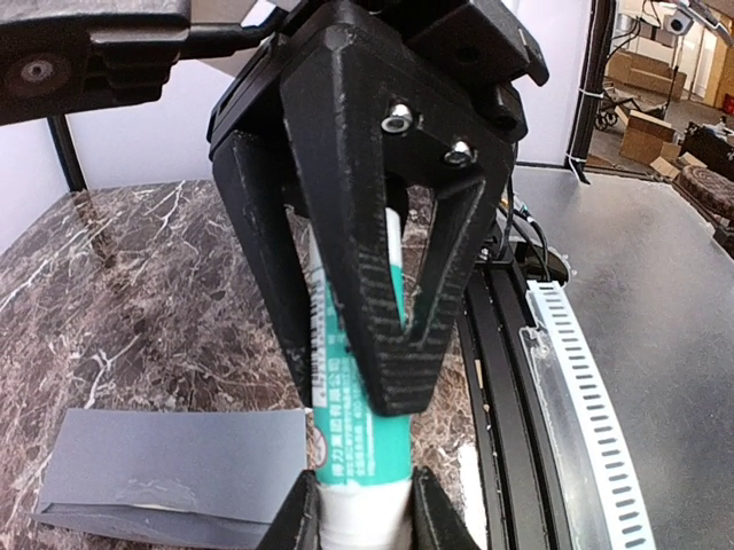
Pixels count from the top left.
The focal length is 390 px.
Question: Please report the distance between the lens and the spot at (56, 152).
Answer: About 63.3 centimetres

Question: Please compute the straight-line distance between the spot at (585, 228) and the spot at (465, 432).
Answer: About 36.8 centimetres

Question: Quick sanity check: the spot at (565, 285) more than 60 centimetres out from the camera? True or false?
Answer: False

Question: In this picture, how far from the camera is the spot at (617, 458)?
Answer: About 23.6 centimetres

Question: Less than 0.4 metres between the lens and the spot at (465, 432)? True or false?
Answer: True

